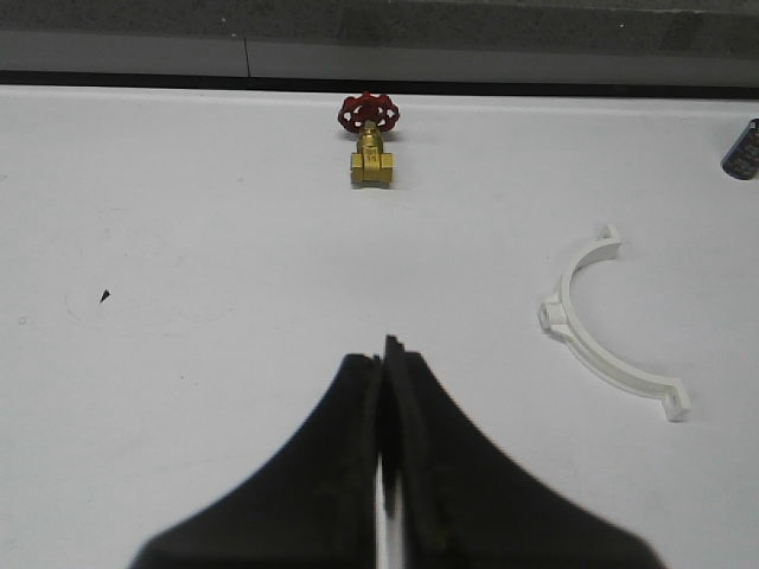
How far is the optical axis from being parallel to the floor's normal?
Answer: 35°
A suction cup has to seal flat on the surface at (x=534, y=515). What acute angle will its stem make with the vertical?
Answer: 49°
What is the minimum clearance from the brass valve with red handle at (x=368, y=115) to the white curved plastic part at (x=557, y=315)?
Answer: 15.2 cm
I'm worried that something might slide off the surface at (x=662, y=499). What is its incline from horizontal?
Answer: 0°
